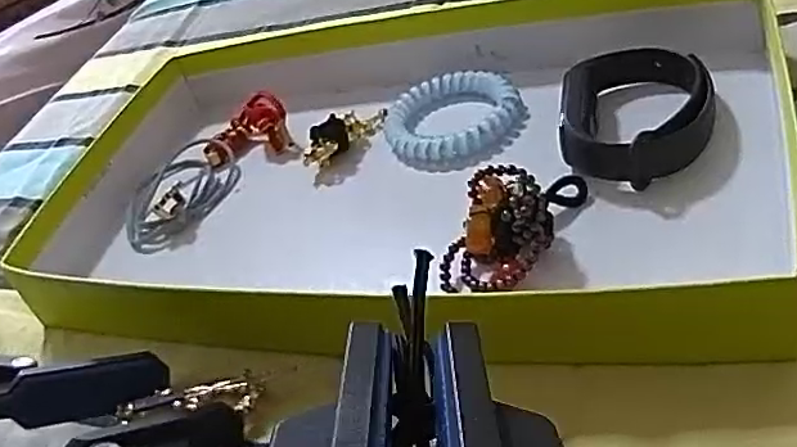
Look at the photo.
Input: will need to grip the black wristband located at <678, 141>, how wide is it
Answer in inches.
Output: 2
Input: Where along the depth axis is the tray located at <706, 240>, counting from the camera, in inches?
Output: 9
